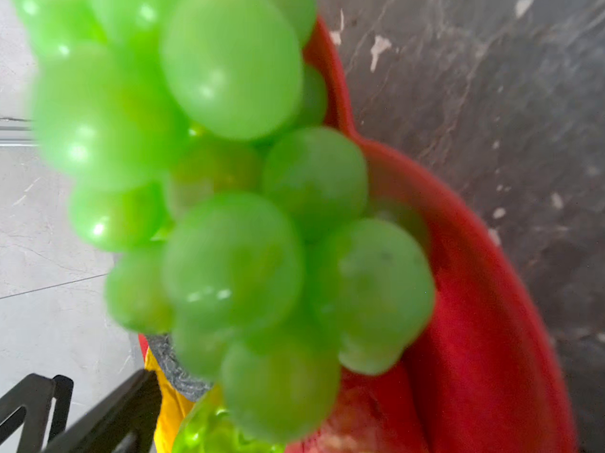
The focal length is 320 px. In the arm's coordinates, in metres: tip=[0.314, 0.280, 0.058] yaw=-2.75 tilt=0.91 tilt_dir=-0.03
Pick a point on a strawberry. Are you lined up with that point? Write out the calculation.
Strawberry: pixel (354, 440)
Where the gripper would land if it went straight down: (404, 329)
Offset right in the picture ~ 0.014 m (measured in the arm's xy plane; from this camera angle, the point appears left of the landing spot)
Offset up in the picture ~ -0.009 m
Picture right, in the arm's axes = (cos(yaw), sin(yaw)) = (cos(-2.75), sin(-2.75)) = (-0.924, -0.382)
Picture up, in the arm's axes = (-sin(yaw), cos(yaw)) = (0.382, -0.924)
Move = offset right * picture right + offset up * picture up = 0.014 * (-0.924, -0.382) + (-0.009) * (0.382, -0.924) = (-0.016, 0.003) m
New position = tip + move = (0.314, 0.280) + (-0.016, 0.003) = (0.298, 0.283) m
Length of the move = sqrt((-0.016)**2 + 0.003**2) = 0.016 m
Lined up (within 0.02 m)? 0.016 < 0.02, so yes
